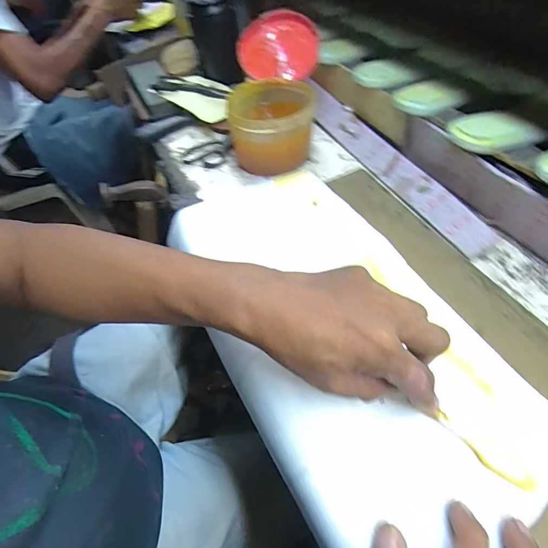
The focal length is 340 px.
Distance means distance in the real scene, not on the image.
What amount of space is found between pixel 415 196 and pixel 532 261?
5.68 inches

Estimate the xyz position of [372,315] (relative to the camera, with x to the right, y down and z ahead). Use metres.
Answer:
(0.062, 0.026, 0.212)

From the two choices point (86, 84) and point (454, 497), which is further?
point (86, 84)

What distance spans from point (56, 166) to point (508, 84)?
1.13 meters

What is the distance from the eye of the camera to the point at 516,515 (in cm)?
22.0

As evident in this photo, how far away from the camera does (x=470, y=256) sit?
14.40 inches

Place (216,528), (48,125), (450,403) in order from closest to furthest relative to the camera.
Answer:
(450,403) < (216,528) < (48,125)

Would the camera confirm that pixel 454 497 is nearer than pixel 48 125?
Yes

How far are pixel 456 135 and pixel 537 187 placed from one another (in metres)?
0.09

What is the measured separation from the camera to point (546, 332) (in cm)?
31.2

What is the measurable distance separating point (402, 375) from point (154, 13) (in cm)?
123.6

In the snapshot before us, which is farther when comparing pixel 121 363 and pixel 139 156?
pixel 139 156

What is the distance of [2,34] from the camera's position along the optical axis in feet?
2.47

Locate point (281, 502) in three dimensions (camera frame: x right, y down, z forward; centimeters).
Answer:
(1.0, 30.0, 44.2)

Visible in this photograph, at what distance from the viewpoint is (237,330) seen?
23.2 cm

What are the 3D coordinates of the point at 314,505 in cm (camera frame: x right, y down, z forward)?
(2.9, 16.7, 24.3)

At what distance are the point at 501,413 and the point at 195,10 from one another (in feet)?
2.32

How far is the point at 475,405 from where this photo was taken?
260mm

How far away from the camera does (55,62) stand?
32.31 inches

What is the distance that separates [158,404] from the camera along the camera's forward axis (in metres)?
0.53

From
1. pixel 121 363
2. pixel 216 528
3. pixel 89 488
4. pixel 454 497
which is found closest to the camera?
pixel 454 497

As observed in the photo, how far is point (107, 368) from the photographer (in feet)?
1.56

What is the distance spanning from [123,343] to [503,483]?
0.48m
